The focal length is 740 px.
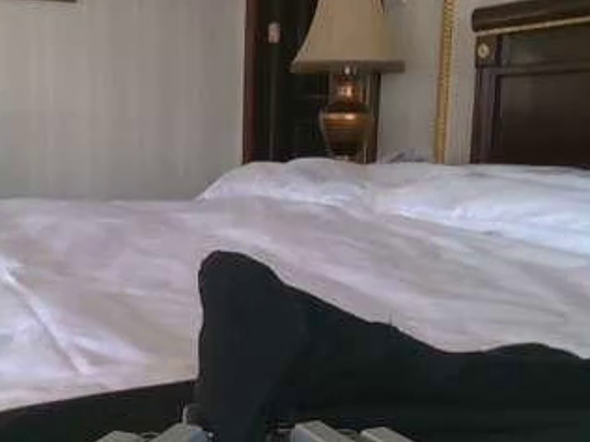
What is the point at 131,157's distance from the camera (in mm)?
3811

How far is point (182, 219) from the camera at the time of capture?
1325 millimetres

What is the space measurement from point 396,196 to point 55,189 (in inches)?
101.02

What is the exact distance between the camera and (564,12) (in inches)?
90.97

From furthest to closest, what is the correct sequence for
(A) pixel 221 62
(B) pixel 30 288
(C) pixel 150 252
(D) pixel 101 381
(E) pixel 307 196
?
1. (A) pixel 221 62
2. (E) pixel 307 196
3. (C) pixel 150 252
4. (B) pixel 30 288
5. (D) pixel 101 381

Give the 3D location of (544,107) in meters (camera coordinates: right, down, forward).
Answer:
(0.765, -0.352, 2.422)

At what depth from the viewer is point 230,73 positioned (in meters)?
4.067

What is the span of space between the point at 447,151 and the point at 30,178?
1.996 metres

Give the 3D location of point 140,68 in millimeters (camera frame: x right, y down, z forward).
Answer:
(-801, -795, 3783)

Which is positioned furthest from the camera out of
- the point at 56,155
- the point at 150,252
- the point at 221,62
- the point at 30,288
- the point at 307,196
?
the point at 221,62

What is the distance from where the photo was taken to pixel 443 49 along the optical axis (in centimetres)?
281.6

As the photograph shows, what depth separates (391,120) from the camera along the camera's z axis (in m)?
3.074

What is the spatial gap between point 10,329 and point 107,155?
3253 millimetres

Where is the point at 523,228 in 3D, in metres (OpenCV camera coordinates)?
(0.348, 0.013, 1.193)

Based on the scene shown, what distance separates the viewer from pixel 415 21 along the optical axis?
115.77 inches

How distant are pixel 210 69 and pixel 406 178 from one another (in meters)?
2.569

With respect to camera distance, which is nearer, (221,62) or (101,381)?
(101,381)

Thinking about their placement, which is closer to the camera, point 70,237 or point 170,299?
point 170,299

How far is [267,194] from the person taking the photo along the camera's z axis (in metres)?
1.806

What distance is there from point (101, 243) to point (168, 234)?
133 millimetres

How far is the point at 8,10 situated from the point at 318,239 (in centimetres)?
287.1

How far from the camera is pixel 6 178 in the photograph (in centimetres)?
347.3

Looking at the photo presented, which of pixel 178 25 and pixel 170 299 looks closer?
pixel 170 299
